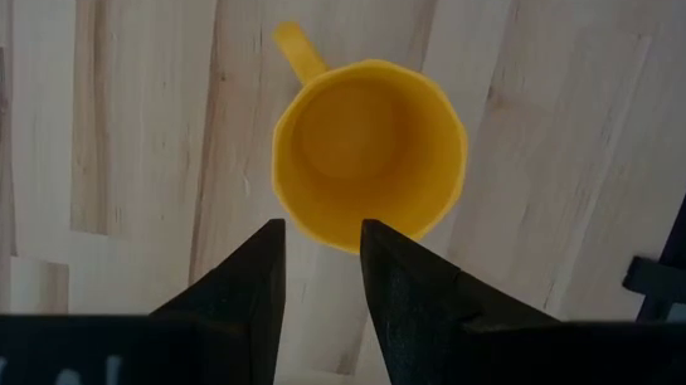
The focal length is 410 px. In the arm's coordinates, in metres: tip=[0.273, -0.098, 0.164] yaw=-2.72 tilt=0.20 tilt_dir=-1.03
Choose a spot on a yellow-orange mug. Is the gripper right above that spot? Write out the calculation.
Yellow-orange mug: pixel (369, 136)
Going straight down, the gripper lands at: (314, 163)
Error right in the image ≈ 0.036 m
Error up in the image ≈ 0.018 m
Image right, in the arm's axes = (cos(yaw), sin(yaw)) = (cos(-2.72), sin(-2.72)) = (-0.912, -0.409)
Image up, in the arm's axes = (-sin(yaw), cos(yaw)) = (0.409, -0.912)
Move = error right * image right + error up * image up = 0.036 * (-0.912, -0.409) + 0.018 * (0.409, -0.912) = (-0.025, -0.031) m
Goal = tip + move = (0.273, -0.098) + (-0.025, -0.031) = (0.248, -0.129) m
Length of the move = sqrt((-0.025)^2 + (-0.031)^2) = 0.040 m
Lined up (within 0.02 m)? 0.040 >= 0.02, so no
